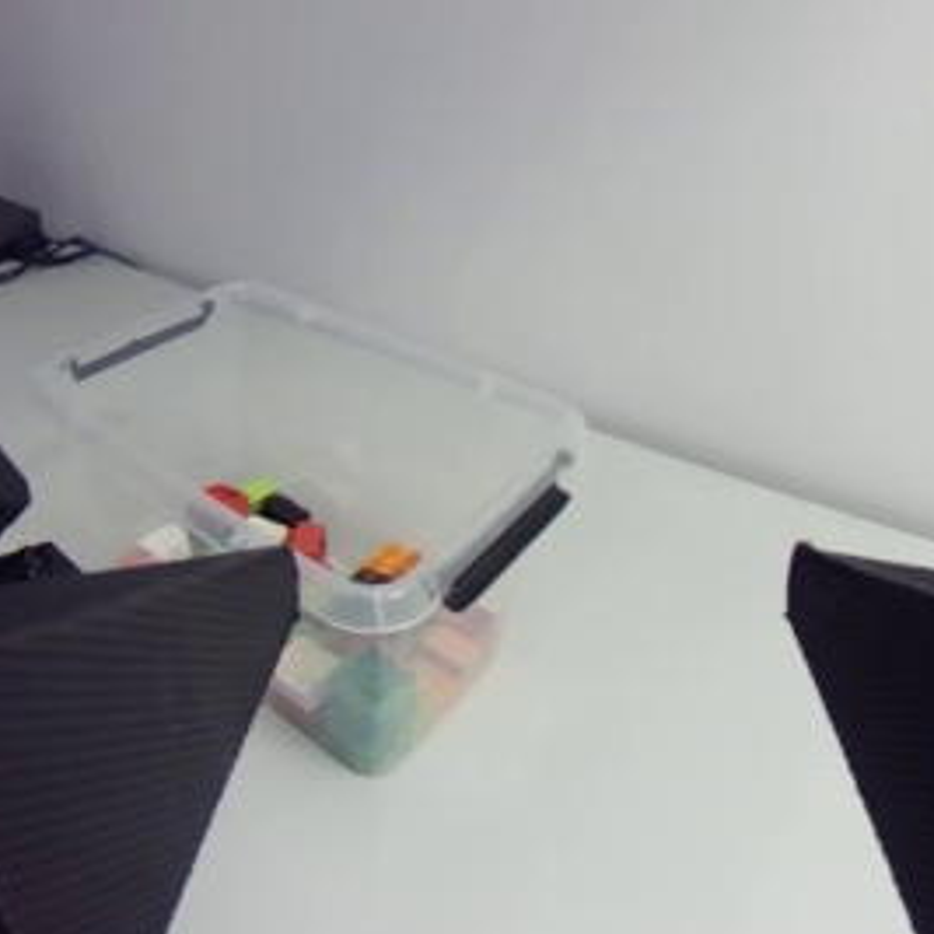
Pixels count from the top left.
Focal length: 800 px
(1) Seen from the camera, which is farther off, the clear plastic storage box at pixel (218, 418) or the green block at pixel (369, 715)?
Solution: It's the clear plastic storage box.
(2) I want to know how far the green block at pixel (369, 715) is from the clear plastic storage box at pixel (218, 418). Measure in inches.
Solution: ~10.4 inches
